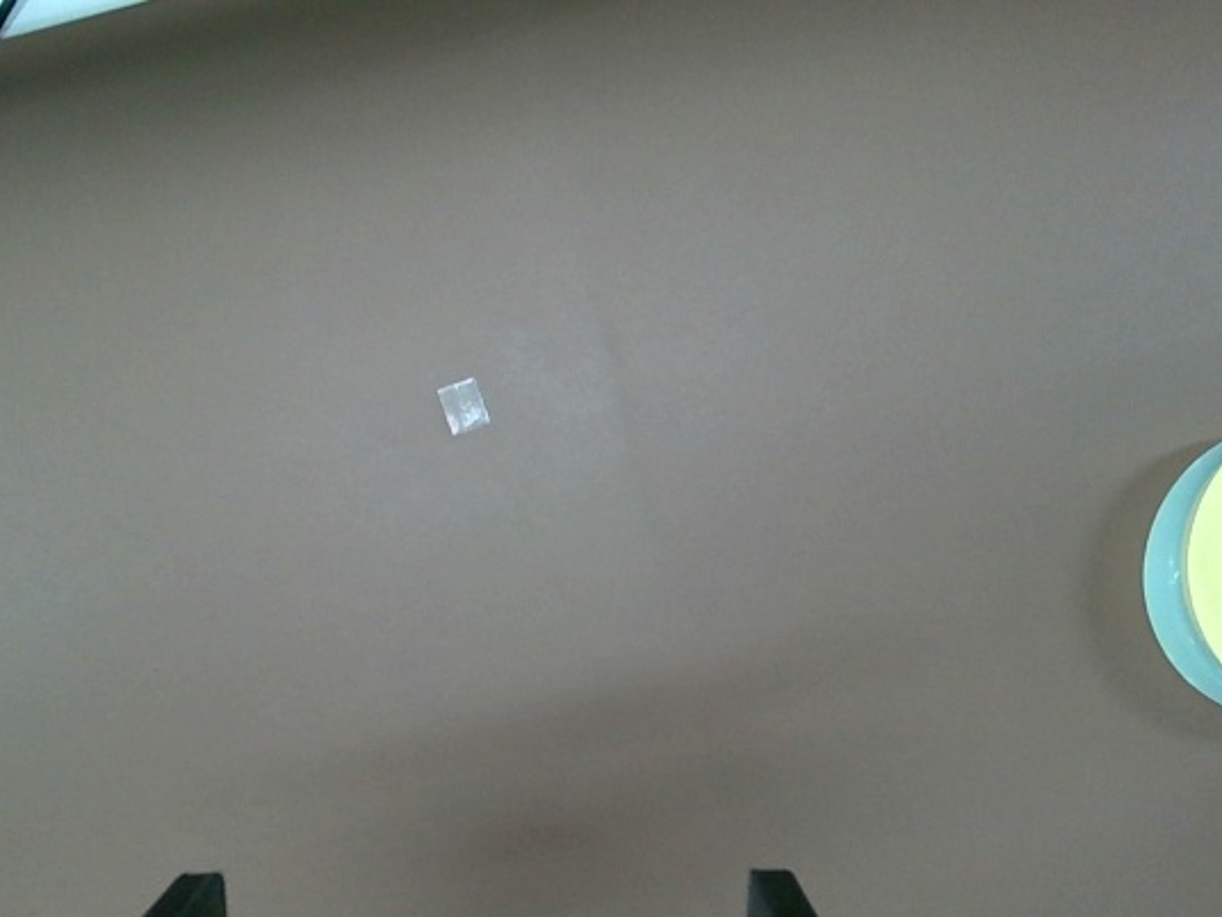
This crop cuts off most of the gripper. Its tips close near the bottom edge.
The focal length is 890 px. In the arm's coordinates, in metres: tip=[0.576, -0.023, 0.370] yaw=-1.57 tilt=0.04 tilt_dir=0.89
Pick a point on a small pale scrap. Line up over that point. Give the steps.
Small pale scrap: at (468, 416)
Going straight down, the gripper lands at: (547, 622)
Error right in the image ≈ -0.046 m
Error up in the image ≈ 0.126 m
Image right, in the arm's axes = (cos(yaw), sin(yaw)) = (cos(-1.57), sin(-1.57)) = (0.001, -1.000)
Image up, in the arm's axes = (-sin(yaw), cos(yaw)) = (1.000, 0.001)
Move = error right × image right + error up × image up = -0.046 × (0.001, -1.000) + 0.126 × (1.000, 0.001) = (0.126, 0.046) m
Target = tip + move = (0.576, -0.023) + (0.126, 0.046) = (0.702, 0.023) m
Distance to move = √(0.126² + 0.046²) = 0.134 m
Already lined up (within 0.02 m)? 0.134 ≥ 0.02, so no
